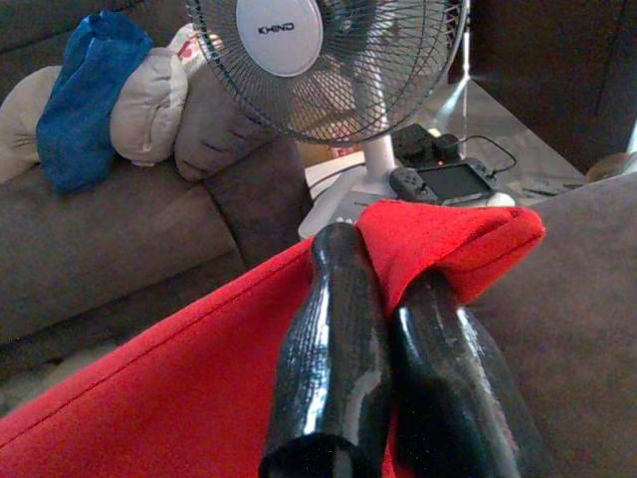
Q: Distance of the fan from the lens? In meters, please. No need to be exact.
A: About 0.46 metres.
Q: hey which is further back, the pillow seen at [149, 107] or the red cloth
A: The pillow.
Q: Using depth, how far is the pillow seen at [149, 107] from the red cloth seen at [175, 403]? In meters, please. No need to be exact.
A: About 0.81 metres.
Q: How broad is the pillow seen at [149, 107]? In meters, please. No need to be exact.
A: About 0.12 metres.
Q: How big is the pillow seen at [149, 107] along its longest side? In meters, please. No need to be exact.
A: About 0.25 metres.
